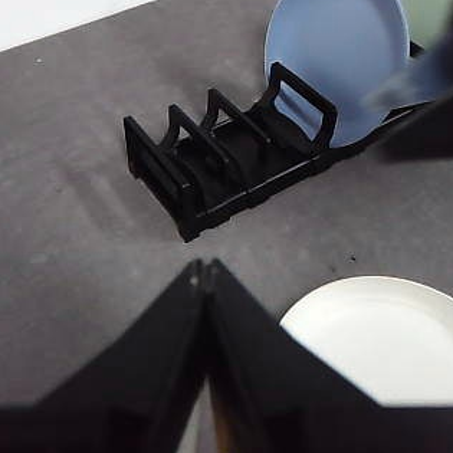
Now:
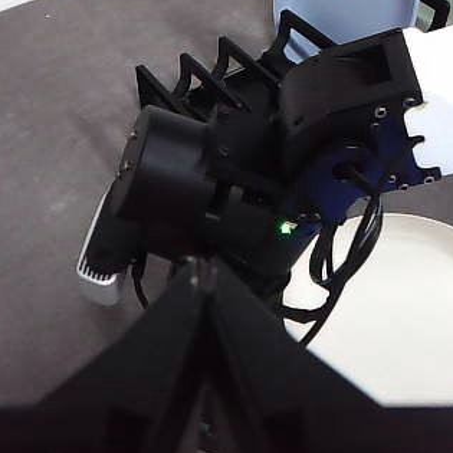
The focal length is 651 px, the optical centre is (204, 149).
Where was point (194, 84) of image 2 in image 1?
[183, 135]
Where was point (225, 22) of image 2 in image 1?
[216, 71]
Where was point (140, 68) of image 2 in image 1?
[127, 119]
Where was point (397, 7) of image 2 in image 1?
[387, 63]
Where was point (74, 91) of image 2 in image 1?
[61, 138]
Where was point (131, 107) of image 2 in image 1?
[119, 156]
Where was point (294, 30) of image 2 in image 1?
[284, 83]
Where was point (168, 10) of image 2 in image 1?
[160, 58]
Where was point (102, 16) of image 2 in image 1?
[94, 62]
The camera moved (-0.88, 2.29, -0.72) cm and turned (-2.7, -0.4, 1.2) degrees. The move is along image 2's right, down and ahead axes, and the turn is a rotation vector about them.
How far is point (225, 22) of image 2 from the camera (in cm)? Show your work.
Match in image 1: (216, 71)
Lens distortion: small
Corrected for the turn = (216, 71) rotated by (2.7, 0.4, -1.2) degrees = (219, 39)
Shift in y = 39 - 22 = 17 px
Pixels from centre = 39 - 149 = -110 px
Depth = (focal length * move down - pixels from centre * move ahead) / shift = (651 * 2.29 - (-110) * (-0.72)) / 17 = (1490.79 - 79.2) / 17 = 1411.59 / 17 = 83.0 cm
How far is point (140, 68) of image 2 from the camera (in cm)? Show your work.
Match in image 1: (127, 119)
Lens distortion: small
Corrected for the turn = (127, 119) rotated by (2.7, 0.4, -1.2) degrees = (130, 90)
Shift in y = 90 - 68 = 22 px
Pixels from centre = 90 - 149 = -59 px
Depth = (focal length * move down - pixels from centre * move ahead) / shift = (651 * 2.29 - (-59) * (-0.72)) / 22 = (1490.79 - 42.48) / 22 = 1448.31 / 22 = 65.8 cm
